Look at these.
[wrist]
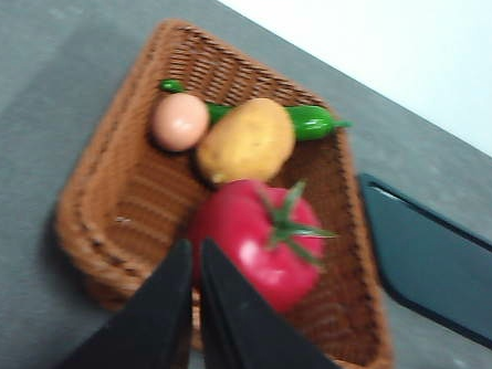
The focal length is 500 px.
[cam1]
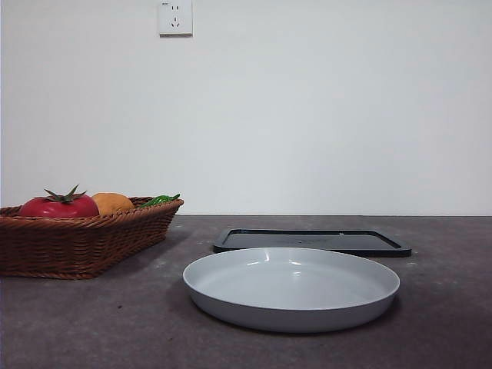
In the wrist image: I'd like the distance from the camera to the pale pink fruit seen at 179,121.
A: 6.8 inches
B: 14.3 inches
B

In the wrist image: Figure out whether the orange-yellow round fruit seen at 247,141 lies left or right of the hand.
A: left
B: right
B

